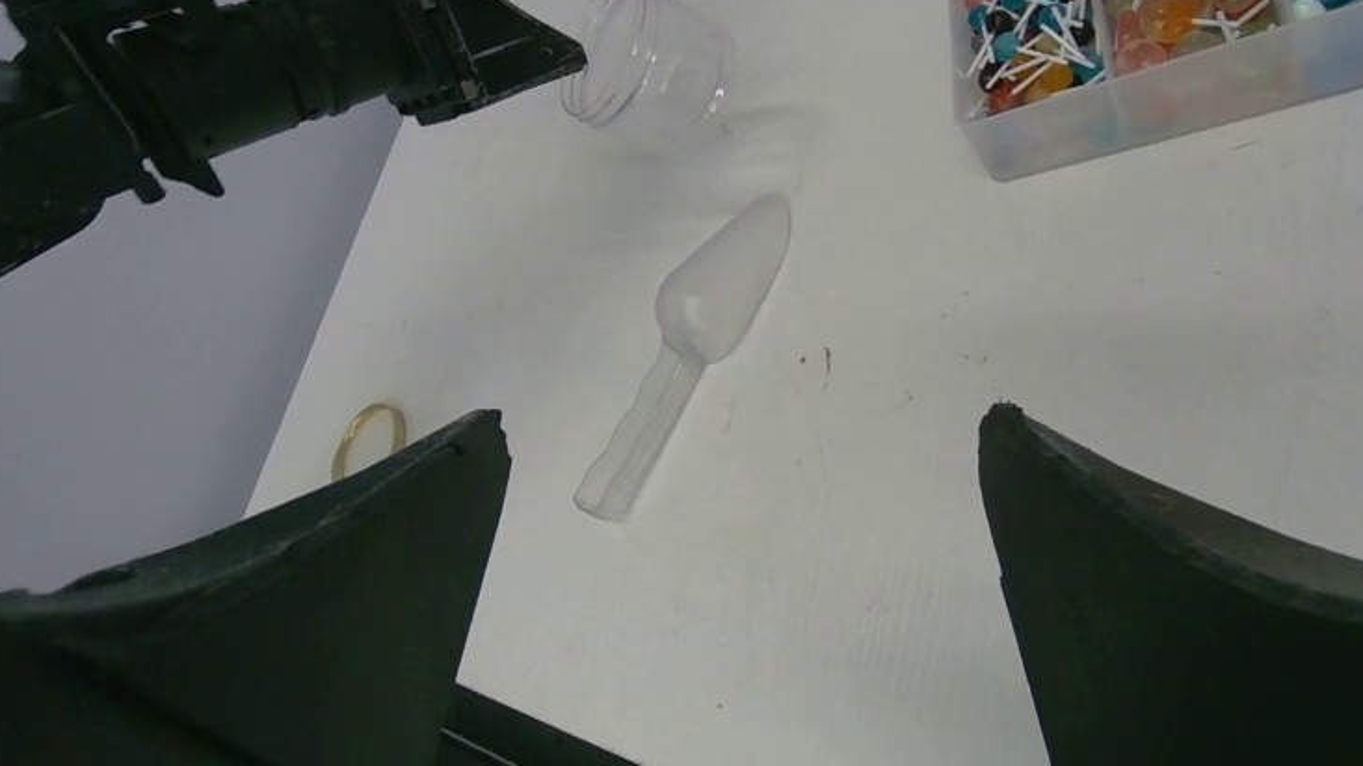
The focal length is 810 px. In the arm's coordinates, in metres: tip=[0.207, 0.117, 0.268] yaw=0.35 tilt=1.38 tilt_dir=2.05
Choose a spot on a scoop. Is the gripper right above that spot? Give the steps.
Scoop: pixel (714, 287)
Going straight down, the gripper lands at: (1078, 593)
Gap right in the picture ≈ -0.181 m
Gap up in the picture ≈ 0.197 m
Picture right, in the arm's axes = (cos(yaw), sin(yaw)) = (cos(0.35), sin(0.35)) = (0.939, 0.343)
Picture up, in the arm's axes = (-sin(yaw), cos(yaw)) = (-0.343, 0.939)
Move = gap right × picture right + gap up × picture up = -0.181 × (0.939, 0.343) + 0.197 × (-0.343, 0.939) = (-0.238, 0.123) m
Goal = tip + move = (0.207, 0.117) + (-0.238, 0.123) = (-0.031, 0.240) m
Length of the move = √((-0.238)² + 0.123²) = 0.268 m
Lined up (within 0.02 m)? 0.268 ≥ 0.02, so no
